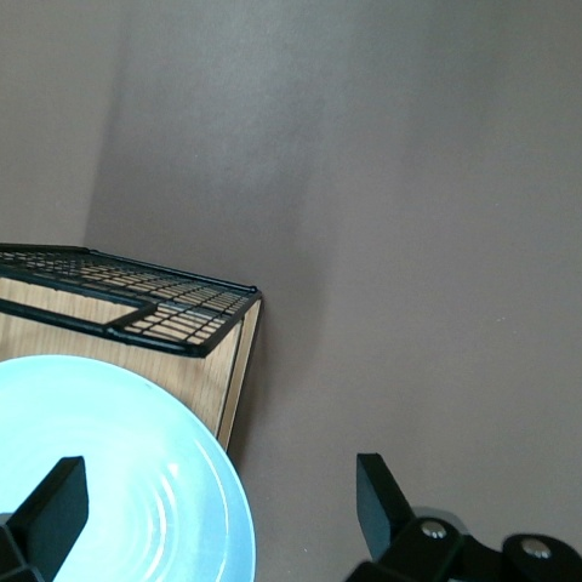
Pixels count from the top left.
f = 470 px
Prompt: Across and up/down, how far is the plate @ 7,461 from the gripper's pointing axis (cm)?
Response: left by 11.0 centimetres, then down by 3.1 centimetres

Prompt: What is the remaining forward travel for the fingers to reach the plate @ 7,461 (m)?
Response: about 0.065 metres

